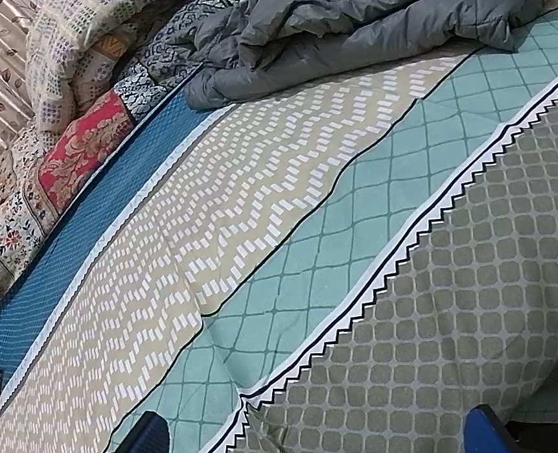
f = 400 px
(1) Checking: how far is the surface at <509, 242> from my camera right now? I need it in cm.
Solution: 17.4 cm
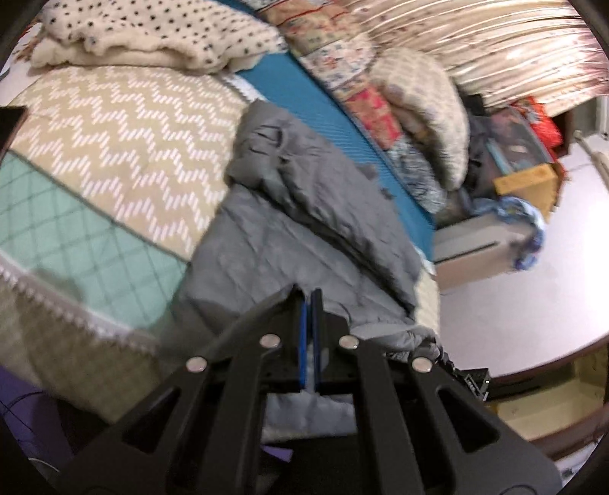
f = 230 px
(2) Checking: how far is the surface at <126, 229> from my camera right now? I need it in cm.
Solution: 16.3 cm
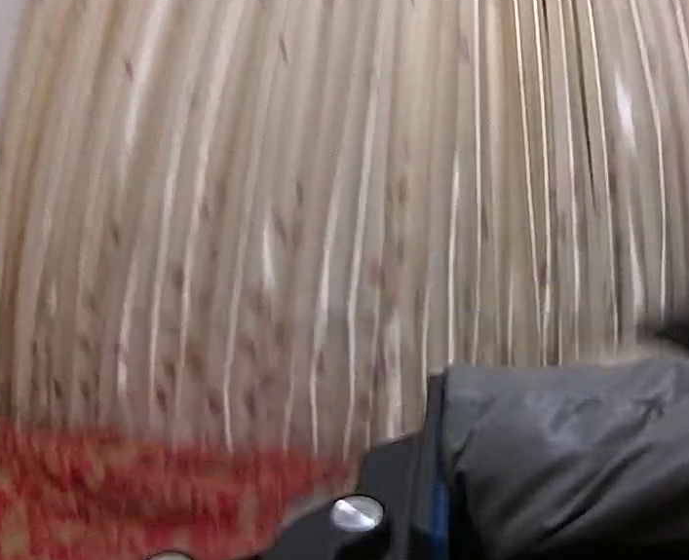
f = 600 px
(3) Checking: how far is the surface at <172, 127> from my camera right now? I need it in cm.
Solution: 147.1 cm
